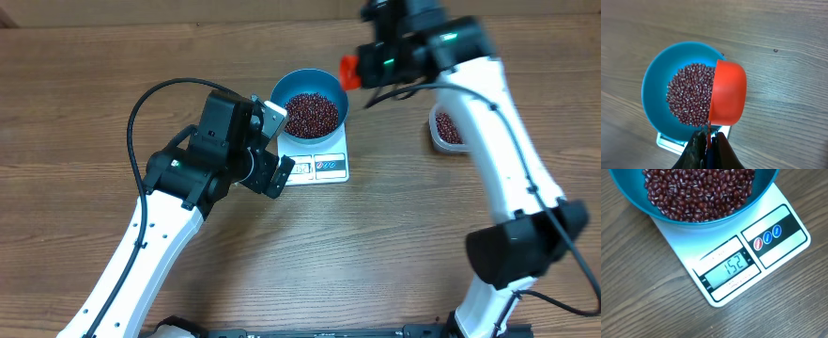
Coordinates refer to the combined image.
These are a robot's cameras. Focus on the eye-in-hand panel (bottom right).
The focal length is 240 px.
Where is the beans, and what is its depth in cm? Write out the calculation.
Pixel: (697, 178)
Opposite edges: (645, 182), (752, 182)
Size in pixels = 752 - 645 = 107 px
Physical size ~ 12.2 cm
Distance from the camera = focal length * physical size / size in pixels = 240 * 12.2 / 107 = 27.4 cm
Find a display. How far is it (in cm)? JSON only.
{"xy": [730, 267], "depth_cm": 29.0}
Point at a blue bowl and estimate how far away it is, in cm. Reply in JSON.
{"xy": [624, 171], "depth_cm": 24.2}
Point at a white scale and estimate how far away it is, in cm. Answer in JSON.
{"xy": [697, 244], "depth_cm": 28.9}
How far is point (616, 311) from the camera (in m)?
0.298
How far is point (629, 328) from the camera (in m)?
0.296
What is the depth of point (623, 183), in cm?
22.7
